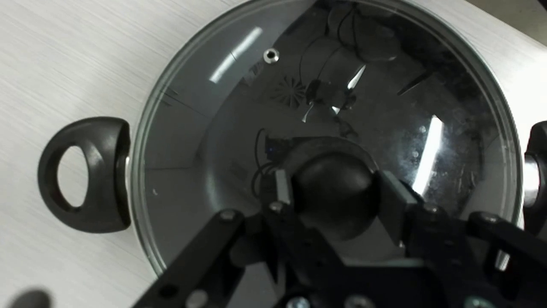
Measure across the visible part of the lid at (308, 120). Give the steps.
Actual size ≈ 24.1 cm
Edge pixels: (134, 146), (501, 93)
Size in pixels = √((501 − 134)² + (146 − 93)²) = 371 px
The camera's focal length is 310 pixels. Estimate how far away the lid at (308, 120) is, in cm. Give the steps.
Depth = focal length × actual size / size in pixels = 310 × 24.1 / 371 = 20.1 cm
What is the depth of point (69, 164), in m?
0.334
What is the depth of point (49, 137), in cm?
33.4
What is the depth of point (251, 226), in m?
0.120
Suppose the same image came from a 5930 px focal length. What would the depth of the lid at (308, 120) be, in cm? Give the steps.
Depth = focal length × actual size / size in pixels = 5930 × 24.1 / 371 = 385.2 cm
